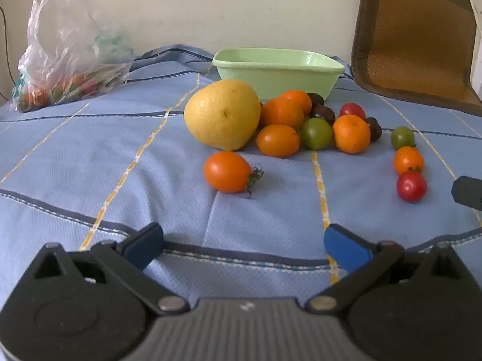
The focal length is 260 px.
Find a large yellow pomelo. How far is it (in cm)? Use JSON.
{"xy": [220, 114], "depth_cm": 19.0}
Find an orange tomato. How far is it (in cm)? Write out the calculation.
Position in the image: (276, 141)
Edge pixels: (256, 137), (299, 143)
Span in the image = √((299 − 256)² + (143 − 137)²) = 43 px
Real span ≈ 3.6 cm
Distance from the camera = focal length × real span / span in the image = 260 × 3.6 / 43 = 21.8 cm
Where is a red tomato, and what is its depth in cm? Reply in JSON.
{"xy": [411, 184], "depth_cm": 16.2}
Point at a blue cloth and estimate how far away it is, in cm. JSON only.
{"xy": [228, 245], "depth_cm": 14.4}
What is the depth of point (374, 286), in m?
0.07
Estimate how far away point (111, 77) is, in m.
0.39
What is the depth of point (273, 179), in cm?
19.2
